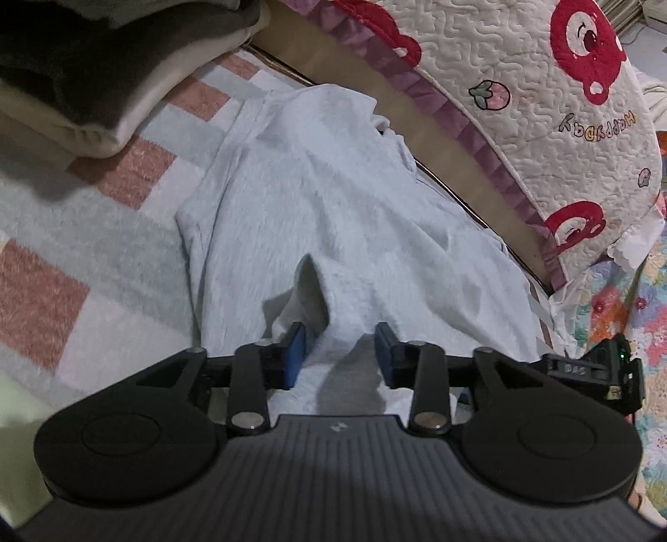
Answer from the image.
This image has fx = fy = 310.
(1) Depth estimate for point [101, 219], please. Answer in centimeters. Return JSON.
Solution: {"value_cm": 15.5}
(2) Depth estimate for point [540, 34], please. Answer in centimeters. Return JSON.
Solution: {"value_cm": 34.6}
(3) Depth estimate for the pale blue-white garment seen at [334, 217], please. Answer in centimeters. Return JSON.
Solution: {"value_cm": 27.6}
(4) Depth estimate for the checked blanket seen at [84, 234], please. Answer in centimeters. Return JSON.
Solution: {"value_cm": 14.3}
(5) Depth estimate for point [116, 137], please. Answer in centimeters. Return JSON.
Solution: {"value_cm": 15.8}
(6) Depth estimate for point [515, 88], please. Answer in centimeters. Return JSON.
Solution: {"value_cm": 43.0}
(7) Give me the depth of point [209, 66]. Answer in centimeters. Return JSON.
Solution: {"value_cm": 31.2}
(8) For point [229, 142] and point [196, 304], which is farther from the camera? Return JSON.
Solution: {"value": "point [229, 142]"}
